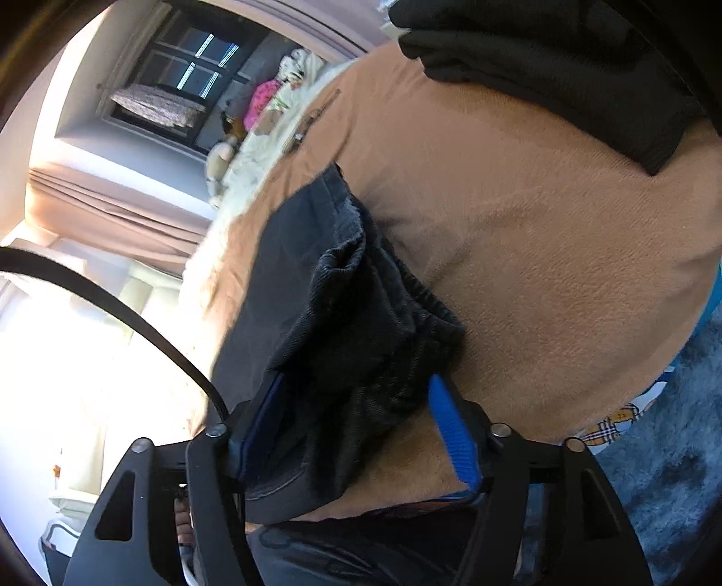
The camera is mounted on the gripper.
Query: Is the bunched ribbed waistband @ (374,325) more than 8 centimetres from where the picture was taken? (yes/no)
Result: Yes
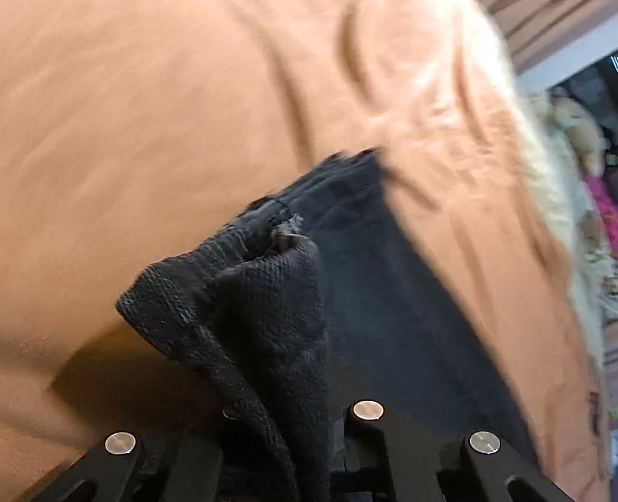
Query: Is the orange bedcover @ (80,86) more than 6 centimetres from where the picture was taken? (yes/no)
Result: Yes
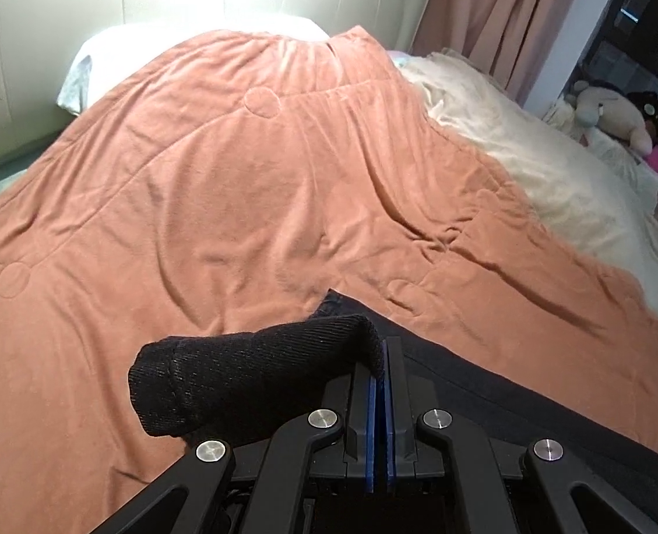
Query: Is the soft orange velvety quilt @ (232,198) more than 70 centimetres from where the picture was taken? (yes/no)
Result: No
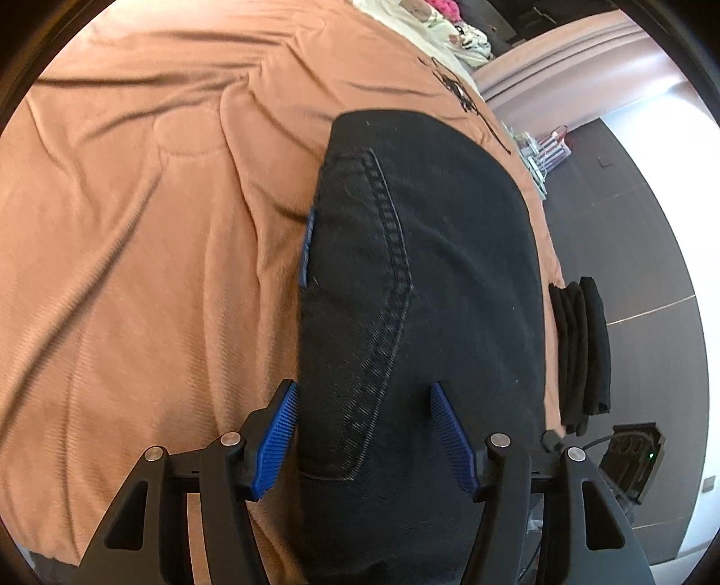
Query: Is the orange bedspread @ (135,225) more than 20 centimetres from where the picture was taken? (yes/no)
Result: No
